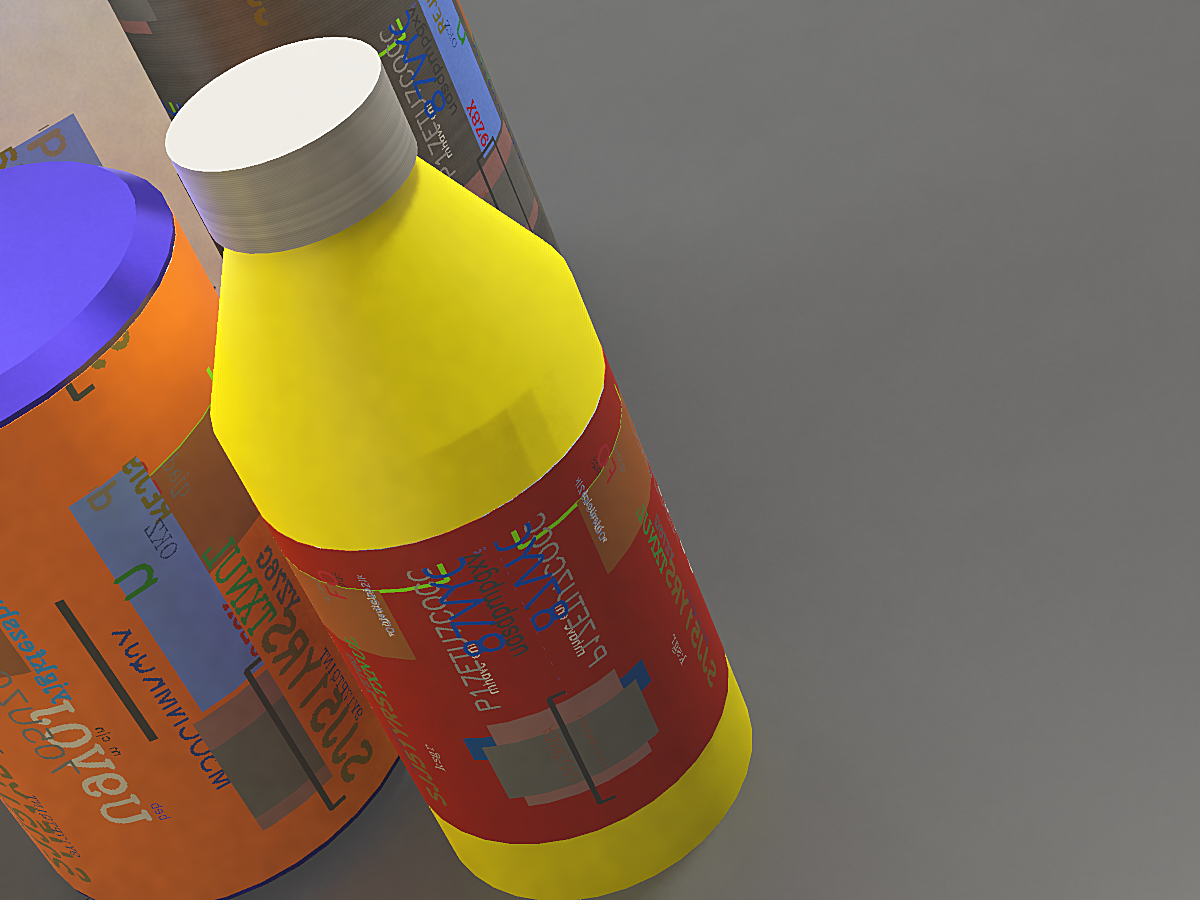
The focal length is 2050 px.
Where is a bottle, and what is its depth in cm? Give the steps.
Position in the image: (456, 483)
Opposite edges: (287, 560), (613, 375)
Size in the image = √((613 - 287)² + (560 - 375)²) = 375 px
True size ≈ 5.3 cm
Depth = focal length × true size / size in the image = 2050 × 5.3 / 375 = 29.0 cm
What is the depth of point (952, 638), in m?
0.342
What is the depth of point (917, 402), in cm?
39.0
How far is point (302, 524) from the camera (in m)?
0.280
